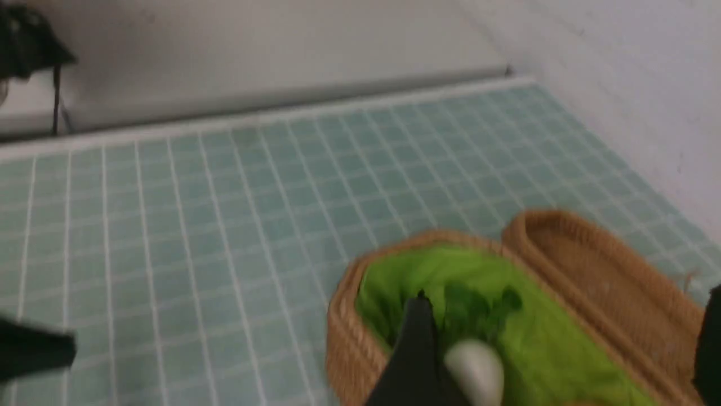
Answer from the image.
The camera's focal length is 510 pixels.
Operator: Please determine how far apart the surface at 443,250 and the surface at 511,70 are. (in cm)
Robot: 53.6
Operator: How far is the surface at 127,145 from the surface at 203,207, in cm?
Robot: 16.1
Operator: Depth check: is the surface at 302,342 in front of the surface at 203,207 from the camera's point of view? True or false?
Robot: true
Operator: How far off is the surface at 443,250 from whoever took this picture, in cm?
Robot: 44.6
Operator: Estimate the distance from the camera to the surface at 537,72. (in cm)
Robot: 83.7
